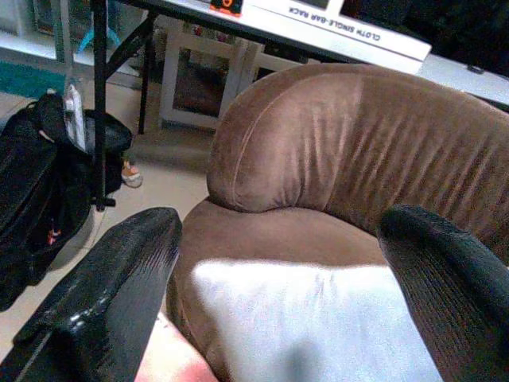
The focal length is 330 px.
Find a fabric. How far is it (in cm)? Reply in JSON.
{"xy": [347, 142], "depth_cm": 78.2}
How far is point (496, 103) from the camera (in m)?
0.93
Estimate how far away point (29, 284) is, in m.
0.87
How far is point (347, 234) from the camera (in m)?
0.80
